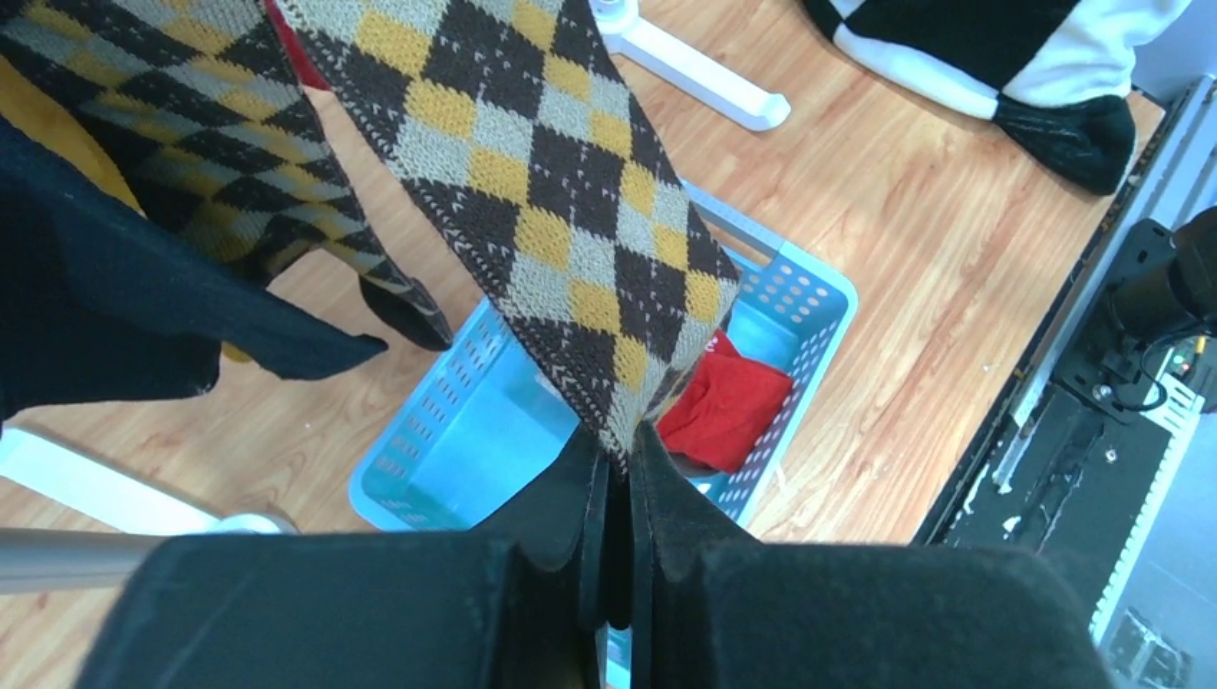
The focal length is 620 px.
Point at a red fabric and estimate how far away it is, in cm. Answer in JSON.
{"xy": [712, 427], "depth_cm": 40.8}
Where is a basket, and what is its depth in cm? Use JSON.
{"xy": [437, 477], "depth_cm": 43.7}
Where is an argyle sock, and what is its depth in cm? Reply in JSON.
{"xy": [480, 86], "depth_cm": 11.7}
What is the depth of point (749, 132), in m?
0.555
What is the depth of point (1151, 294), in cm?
48.5
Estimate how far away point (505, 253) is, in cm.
11.5
